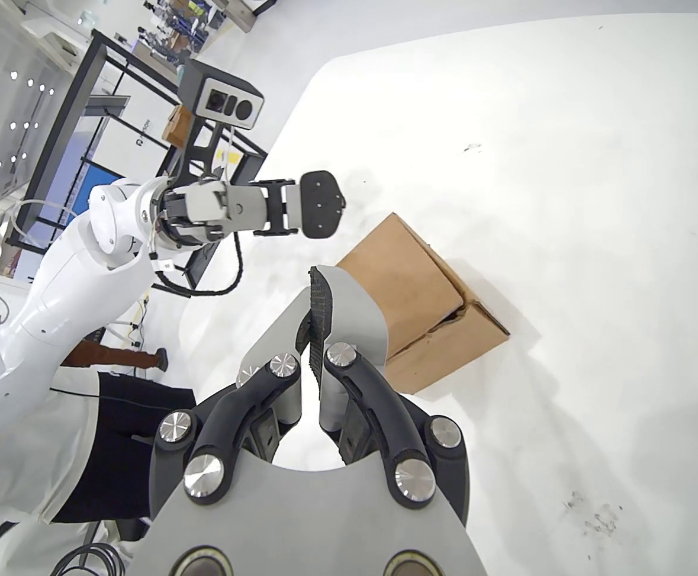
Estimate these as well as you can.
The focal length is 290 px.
Checking the spot at pixel [38, 93] against the spot at pixel [348, 321], the farther from the camera turns out to be the spot at pixel [38, 93].
Checking the spot at pixel [32, 97] against the spot at pixel [585, 568], the farther from the camera turns out to be the spot at pixel [32, 97].
Checking the spot at pixel [98, 16] against the spot at pixel [363, 186], the farther from the camera turns out to be the spot at pixel [98, 16].
The distance from the camera to the spot at pixel [294, 385] comes out to 8.3 centimeters.
The distance separating the spot at pixel [98, 16] and the spot at pixel [585, 568] is roughly 619.8 centimeters.
The vector from the spot at pixel [294, 385] to the spot at pixel [32, 97] has a length of 640.8 centimeters.
